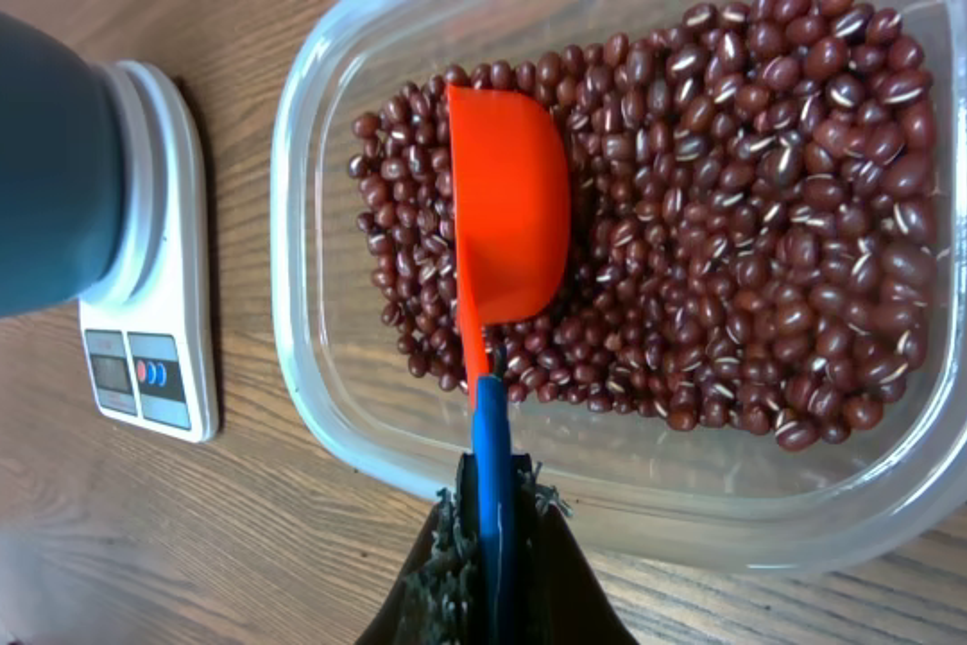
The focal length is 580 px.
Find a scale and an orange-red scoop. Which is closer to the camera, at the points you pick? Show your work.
Scale: pixel (145, 307), depth ≈ 33.2 cm
Orange-red scoop: pixel (511, 169), depth ≈ 13.7 cm
Depths: 13.7 < 33.2
Closer to the camera: orange-red scoop
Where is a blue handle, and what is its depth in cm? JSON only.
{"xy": [495, 450], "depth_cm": 8.7}
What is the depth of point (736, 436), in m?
0.16
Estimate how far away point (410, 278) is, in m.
0.17
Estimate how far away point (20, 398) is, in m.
0.57
